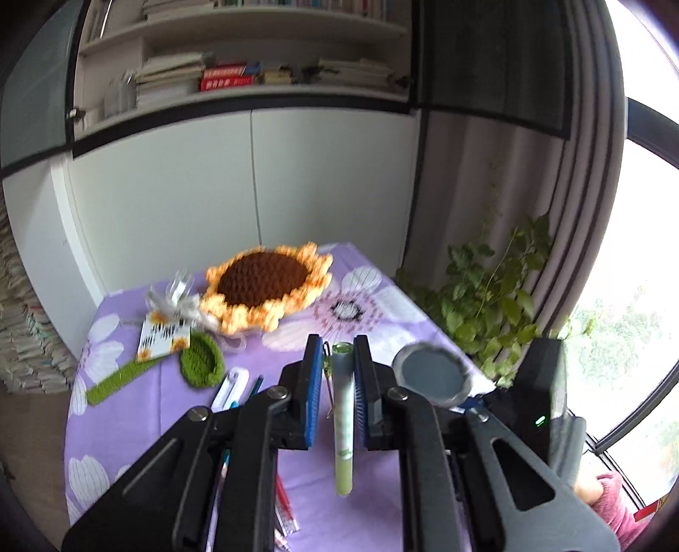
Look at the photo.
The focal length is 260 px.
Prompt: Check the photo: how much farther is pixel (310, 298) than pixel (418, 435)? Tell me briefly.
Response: By about 26.7 centimeters.

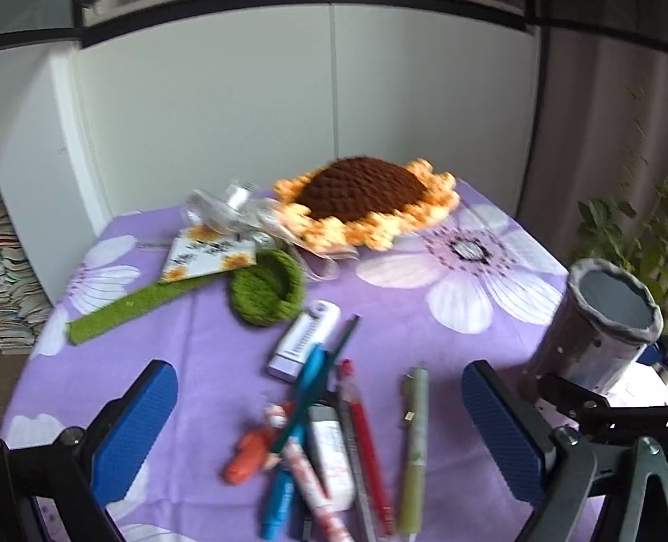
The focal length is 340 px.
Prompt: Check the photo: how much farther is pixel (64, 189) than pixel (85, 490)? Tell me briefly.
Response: By about 47.0 centimeters.

